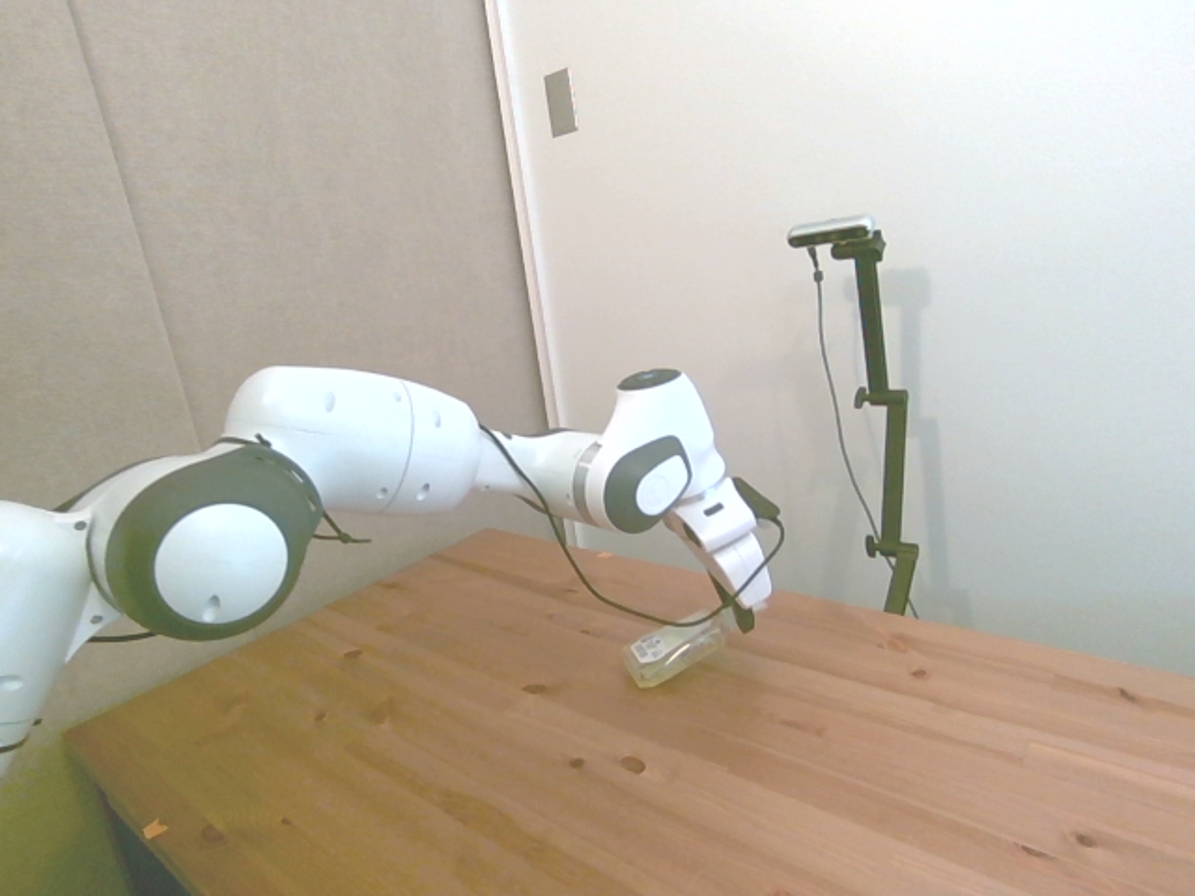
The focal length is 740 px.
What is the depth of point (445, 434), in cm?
55.6
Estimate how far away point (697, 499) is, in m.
0.78
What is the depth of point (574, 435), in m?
0.78
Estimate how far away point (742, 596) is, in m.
0.76
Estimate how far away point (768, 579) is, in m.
0.77
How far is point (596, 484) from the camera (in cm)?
70.4
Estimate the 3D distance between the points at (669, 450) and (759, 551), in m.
0.15
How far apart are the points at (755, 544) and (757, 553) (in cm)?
1.0
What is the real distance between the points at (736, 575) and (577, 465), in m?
0.20
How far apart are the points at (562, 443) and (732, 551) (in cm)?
20.8
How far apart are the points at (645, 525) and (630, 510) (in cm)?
2.7
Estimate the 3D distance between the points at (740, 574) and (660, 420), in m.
0.18
